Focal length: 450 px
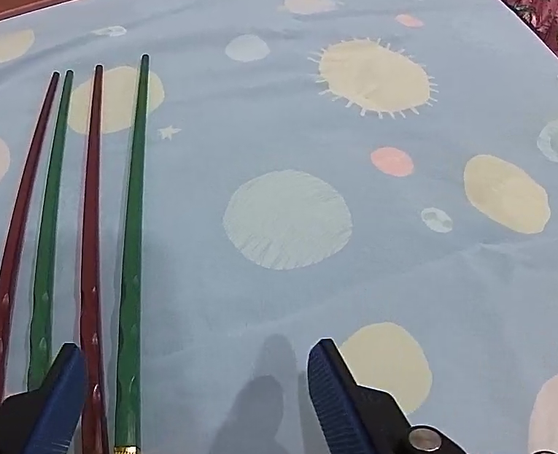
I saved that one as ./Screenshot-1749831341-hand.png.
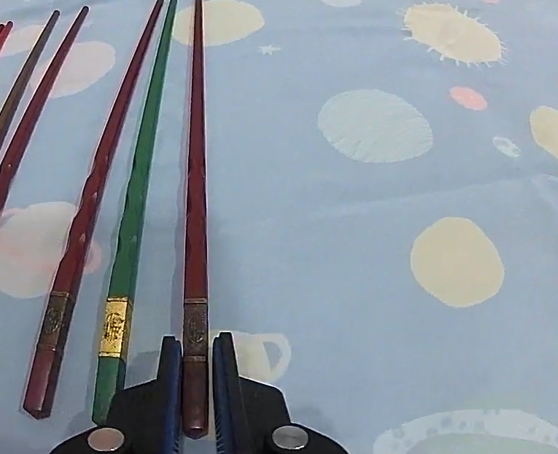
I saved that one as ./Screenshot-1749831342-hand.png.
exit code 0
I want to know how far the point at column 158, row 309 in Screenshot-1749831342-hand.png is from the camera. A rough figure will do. 13 centimeters
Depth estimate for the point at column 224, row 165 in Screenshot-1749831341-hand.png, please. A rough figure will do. 19 centimeters
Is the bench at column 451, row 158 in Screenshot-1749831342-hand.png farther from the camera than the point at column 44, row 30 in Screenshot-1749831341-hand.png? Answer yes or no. No
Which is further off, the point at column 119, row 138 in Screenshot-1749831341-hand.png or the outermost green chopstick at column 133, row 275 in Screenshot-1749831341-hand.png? The point at column 119, row 138 in Screenshot-1749831341-hand.png
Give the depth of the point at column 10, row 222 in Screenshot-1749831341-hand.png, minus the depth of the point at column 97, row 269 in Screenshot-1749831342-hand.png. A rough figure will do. 2 centimeters
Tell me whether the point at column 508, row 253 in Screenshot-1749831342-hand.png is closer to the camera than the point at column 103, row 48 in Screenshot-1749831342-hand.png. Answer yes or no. Yes
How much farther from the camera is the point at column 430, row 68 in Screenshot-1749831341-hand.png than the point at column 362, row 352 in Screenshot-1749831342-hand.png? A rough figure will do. 11 centimeters
